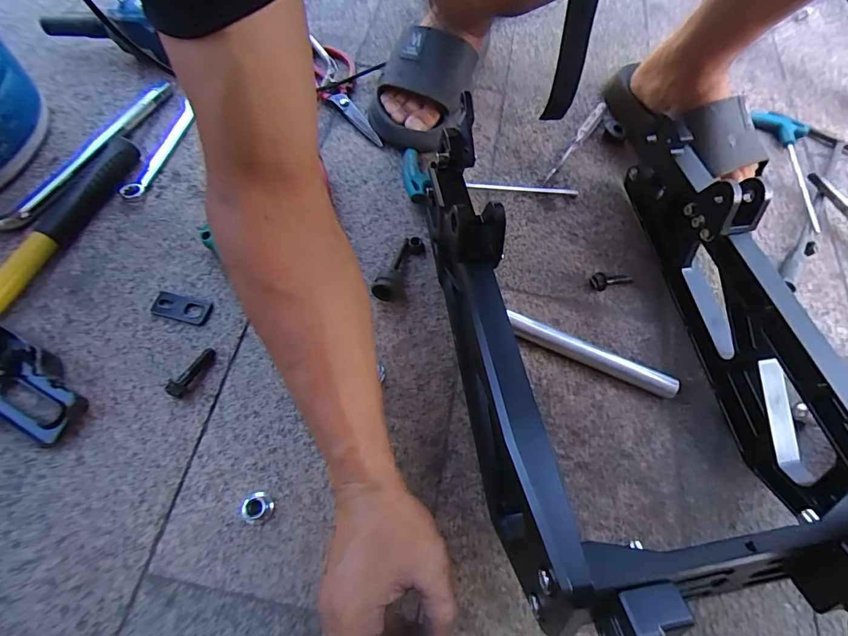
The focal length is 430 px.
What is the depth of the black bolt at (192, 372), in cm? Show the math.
Edge pixels: (169, 395), (216, 354)
Physical span parallel to the image plane ≈ 5.4 cm
Span in pixels = √((216 - 169)² + (395 - 354)²) = 62 px
Distance from the camera = focal length · physical span / span in pixels = 430 · 5.4 / 62 = 37.5 cm
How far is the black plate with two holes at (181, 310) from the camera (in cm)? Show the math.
Edge pixels: (154, 301), (210, 315)
Physical span parallel to the image plane ≈ 5.5 cm
Span in pixels = √((210 - 154)² + (315 - 301)²) = 58 px
Distance from the camera = focal length · physical span / span in pixels = 430 · 5.5 / 58 = 40.8 cm
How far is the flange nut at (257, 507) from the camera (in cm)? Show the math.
Edge pixels: (239, 507), (275, 507)
Physical span parallel to the image plane ≈ 2.7 cm
Span in pixels = 275 - 239 = 36 px
Distance from the camera = focal length · physical span / span in pixels = 430 · 2.7 / 36 = 32.2 cm
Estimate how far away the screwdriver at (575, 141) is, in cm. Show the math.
Edge pixels: (605, 104), (543, 185)
Physical span parallel to the image plane ≈ 12.4 cm
Span in pixels = √((605 - 543)² + (185 - 104)²) = 102 px
Distance from the camera = focal length · physical span / span in pixels = 430 · 12.4 / 102 = 52.3 cm
